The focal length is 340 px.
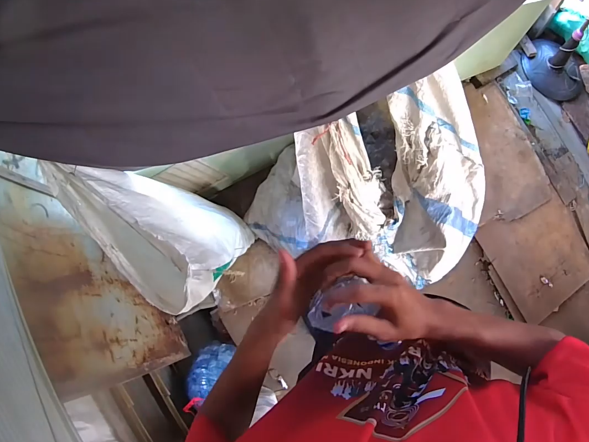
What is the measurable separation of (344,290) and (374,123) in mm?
1034

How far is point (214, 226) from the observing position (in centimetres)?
107.1

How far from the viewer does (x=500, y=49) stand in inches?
46.01

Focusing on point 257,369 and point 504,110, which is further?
point 504,110

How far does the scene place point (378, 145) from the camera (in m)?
1.28

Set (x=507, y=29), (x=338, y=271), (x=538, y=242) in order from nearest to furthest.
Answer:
(x=338, y=271)
(x=507, y=29)
(x=538, y=242)

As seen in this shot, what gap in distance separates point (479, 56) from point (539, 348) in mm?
1358

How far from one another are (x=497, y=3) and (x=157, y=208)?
3.697ft

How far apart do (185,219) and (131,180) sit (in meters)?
0.20

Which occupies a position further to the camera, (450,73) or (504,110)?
(504,110)

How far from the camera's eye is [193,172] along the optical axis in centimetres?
122.9

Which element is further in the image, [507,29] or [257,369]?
[507,29]

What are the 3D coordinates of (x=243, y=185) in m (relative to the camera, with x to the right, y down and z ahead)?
(-0.248, -0.167, 1.621)

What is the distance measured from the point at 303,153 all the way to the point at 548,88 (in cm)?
140.4

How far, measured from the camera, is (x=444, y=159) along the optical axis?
941 millimetres

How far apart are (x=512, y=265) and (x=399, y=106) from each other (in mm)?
933

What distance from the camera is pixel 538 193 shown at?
1261 millimetres

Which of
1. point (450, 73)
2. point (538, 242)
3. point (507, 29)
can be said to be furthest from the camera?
point (538, 242)

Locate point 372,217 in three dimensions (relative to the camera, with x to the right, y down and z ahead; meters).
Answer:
(0.240, -0.010, 1.030)

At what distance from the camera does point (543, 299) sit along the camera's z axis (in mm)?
1195

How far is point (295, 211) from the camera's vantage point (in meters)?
1.30

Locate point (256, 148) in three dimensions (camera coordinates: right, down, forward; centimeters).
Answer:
(-15.6, -28.7, 134.4)

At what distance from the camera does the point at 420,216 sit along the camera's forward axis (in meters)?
1.10
